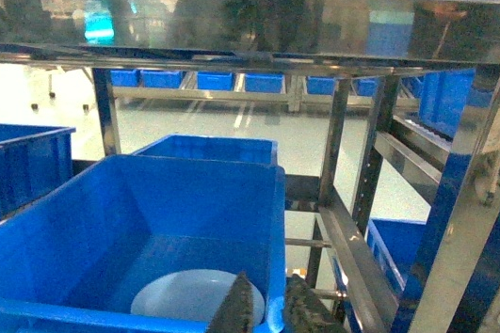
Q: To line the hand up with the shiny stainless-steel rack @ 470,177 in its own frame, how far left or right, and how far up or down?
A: The gripper should go 17.5 centimeters right and 6.1 centimeters down.
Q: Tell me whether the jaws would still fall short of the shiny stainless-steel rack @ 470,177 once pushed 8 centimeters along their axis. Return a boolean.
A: true
